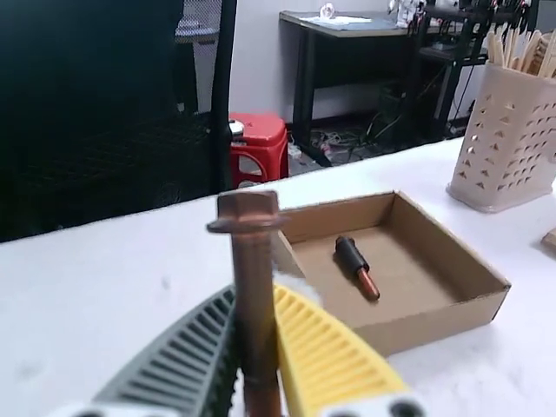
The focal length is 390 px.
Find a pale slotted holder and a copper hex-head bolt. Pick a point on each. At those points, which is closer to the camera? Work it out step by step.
Pale slotted holder: at (505, 169), depth ~ 43.9 cm
Copper hex-head bolt: at (248, 215), depth ~ 9.2 cm
Depths: 9.2 < 43.9
Closer to the camera: copper hex-head bolt
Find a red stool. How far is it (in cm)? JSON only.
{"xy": [263, 143], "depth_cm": 152.1}
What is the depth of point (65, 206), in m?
0.753
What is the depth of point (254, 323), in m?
0.100
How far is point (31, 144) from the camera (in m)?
0.681
